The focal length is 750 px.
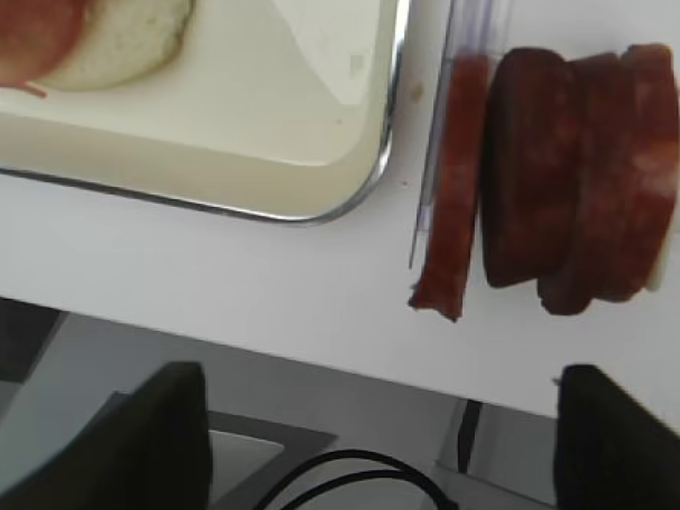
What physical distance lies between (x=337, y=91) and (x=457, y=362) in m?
0.098

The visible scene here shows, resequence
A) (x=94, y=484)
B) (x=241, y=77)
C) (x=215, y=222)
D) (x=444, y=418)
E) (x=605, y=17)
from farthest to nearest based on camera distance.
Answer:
(x=444, y=418) > (x=215, y=222) > (x=241, y=77) > (x=605, y=17) > (x=94, y=484)

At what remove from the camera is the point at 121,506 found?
0.292ft

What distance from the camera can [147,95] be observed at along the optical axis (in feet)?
0.769

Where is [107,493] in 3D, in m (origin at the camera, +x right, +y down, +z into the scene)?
(-0.025, 0.026, 0.085)

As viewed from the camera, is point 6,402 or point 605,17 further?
point 6,402

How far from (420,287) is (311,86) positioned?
0.082 meters

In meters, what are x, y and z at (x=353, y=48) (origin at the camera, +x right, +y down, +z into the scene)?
(0.004, -0.060, 0.214)

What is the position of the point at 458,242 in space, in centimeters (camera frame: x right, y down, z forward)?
(2.5, -0.3, 15.8)

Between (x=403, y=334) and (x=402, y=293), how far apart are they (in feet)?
0.050

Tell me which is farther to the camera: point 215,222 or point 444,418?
point 444,418

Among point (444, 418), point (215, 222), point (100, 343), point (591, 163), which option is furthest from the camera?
point (100, 343)

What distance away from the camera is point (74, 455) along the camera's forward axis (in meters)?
0.092

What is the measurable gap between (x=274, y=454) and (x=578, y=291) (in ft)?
1.113

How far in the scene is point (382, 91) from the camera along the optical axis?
217 mm

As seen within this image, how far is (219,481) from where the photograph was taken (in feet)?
1.462

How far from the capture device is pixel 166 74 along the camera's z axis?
0.230 m

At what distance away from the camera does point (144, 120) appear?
23.8 centimetres

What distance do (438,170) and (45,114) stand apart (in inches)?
5.80

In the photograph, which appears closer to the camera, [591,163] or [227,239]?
[591,163]

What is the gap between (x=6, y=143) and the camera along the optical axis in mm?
241

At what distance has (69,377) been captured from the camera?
534 millimetres

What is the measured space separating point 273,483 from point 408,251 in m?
0.216
